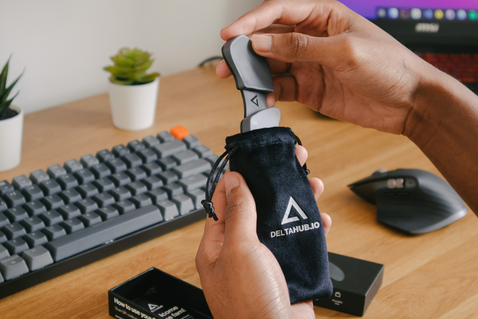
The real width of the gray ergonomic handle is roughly 3 centimetres.
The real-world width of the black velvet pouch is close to 8 centimetres.
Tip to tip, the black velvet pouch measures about 14 centimetres.
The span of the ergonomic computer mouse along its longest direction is 12 centimetres.
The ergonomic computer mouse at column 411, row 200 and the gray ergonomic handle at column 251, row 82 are 21 centimetres apart.
